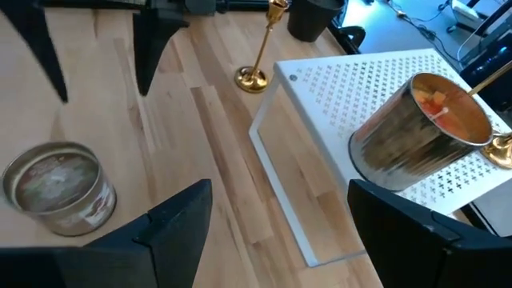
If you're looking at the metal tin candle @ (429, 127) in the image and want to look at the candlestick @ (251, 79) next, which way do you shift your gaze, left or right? left
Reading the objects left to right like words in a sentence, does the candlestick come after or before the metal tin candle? before
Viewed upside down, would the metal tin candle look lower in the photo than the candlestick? no
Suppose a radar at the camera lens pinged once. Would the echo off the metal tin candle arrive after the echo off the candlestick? no
